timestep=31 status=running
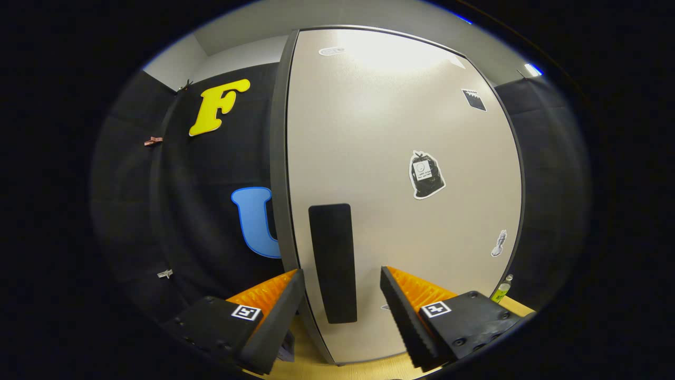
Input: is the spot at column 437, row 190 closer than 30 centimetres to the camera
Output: Yes.
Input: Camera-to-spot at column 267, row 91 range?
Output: 51.2 centimetres.
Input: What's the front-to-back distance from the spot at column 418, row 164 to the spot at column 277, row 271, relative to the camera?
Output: 35.4 centimetres.
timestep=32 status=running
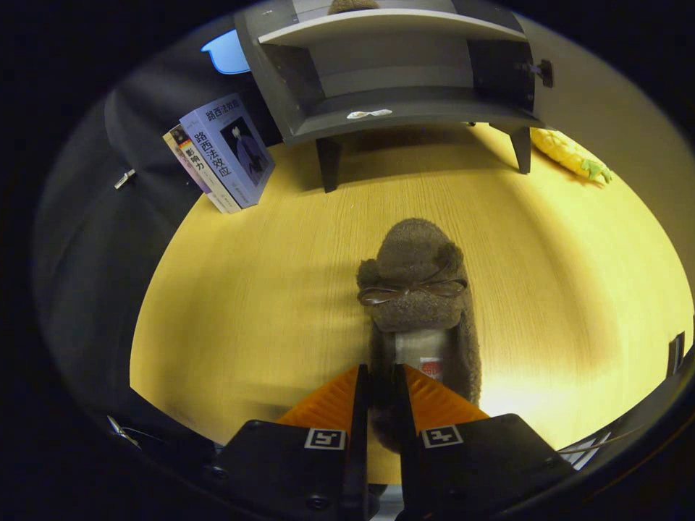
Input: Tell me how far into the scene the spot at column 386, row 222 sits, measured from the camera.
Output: 27.3 centimetres.
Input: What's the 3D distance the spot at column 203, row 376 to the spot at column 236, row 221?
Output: 28.1 centimetres.
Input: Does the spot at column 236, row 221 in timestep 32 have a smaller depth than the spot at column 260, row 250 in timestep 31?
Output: Yes.
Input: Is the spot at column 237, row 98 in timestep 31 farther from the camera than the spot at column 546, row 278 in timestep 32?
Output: Yes.
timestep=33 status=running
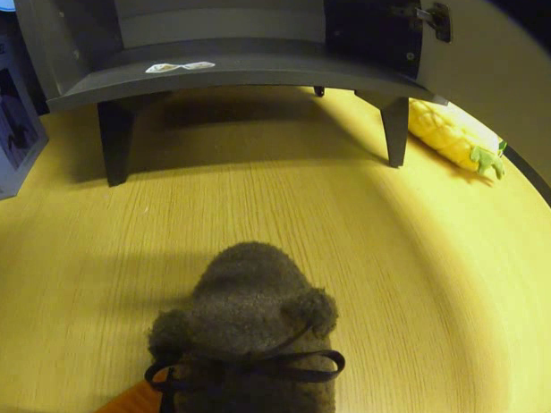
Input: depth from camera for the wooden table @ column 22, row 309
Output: 13.6 centimetres.
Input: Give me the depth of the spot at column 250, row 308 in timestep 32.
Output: 25.1 centimetres.
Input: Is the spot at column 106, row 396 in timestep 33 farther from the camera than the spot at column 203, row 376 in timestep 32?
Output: No.
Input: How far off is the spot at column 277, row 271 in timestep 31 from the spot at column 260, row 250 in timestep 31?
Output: 10.1 centimetres.
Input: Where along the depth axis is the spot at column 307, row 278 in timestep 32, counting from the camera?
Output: 25.5 centimetres.
